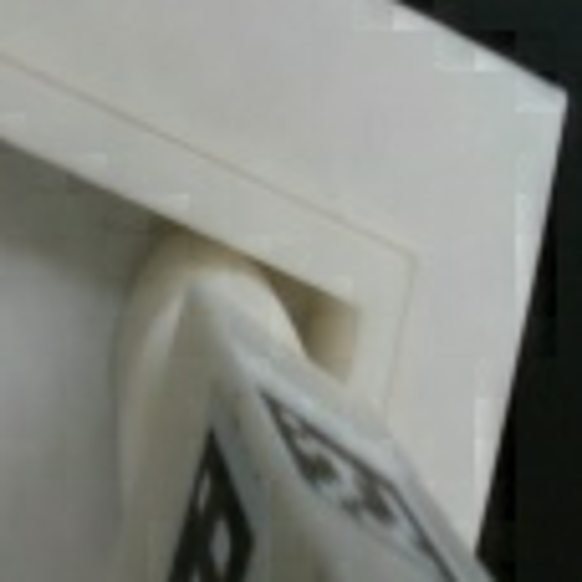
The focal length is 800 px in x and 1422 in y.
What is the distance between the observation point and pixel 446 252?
0.136 m

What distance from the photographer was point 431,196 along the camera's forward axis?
0.135 m

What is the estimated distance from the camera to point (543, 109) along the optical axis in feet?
0.451

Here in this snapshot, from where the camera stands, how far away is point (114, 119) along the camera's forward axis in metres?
0.121

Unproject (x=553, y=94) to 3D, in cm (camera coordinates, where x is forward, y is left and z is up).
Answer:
(13.8, -4.2, 1.8)

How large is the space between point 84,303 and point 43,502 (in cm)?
2.4

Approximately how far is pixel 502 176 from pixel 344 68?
0.029m

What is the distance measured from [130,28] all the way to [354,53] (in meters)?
0.035

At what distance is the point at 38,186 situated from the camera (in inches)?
5.73

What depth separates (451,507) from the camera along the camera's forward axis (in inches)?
5.62

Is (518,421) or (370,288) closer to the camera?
(370,288)

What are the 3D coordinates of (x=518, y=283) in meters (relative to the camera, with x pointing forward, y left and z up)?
(0.140, -0.037, 0.001)

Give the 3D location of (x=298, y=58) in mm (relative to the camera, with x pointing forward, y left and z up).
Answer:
(127, -1, 20)

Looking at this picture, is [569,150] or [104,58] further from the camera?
[569,150]

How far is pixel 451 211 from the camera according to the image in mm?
136

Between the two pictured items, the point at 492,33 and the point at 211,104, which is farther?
the point at 492,33

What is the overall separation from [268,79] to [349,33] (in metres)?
0.013

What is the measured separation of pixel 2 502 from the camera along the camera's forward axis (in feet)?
0.497

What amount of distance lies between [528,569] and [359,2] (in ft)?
0.289

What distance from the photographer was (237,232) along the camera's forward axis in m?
0.128
